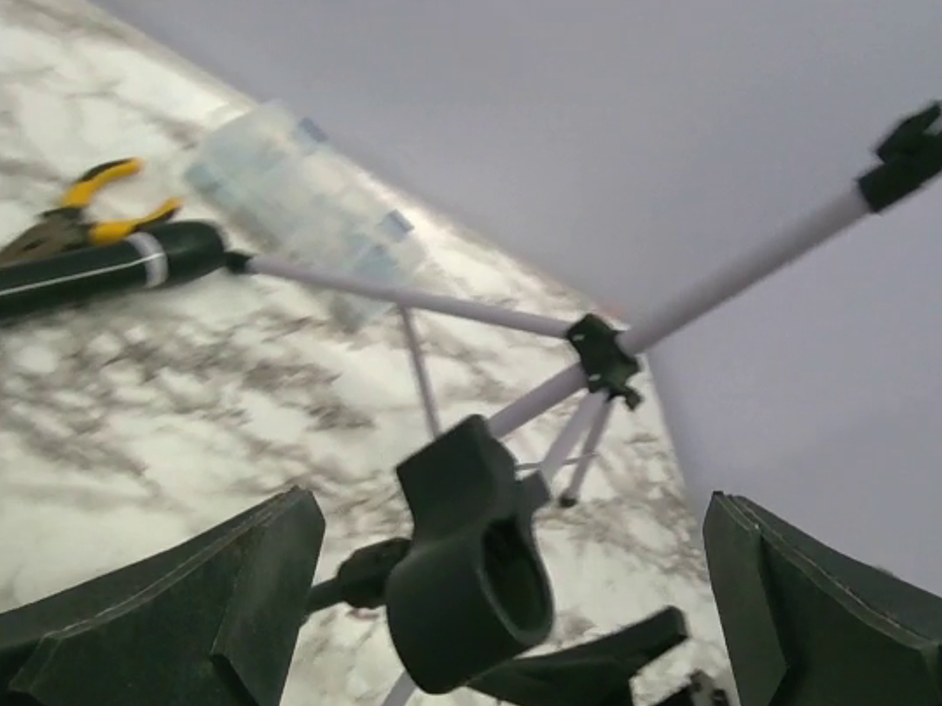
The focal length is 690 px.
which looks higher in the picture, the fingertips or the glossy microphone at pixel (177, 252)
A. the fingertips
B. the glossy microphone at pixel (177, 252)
B
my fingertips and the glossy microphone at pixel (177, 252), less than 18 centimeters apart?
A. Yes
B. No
B
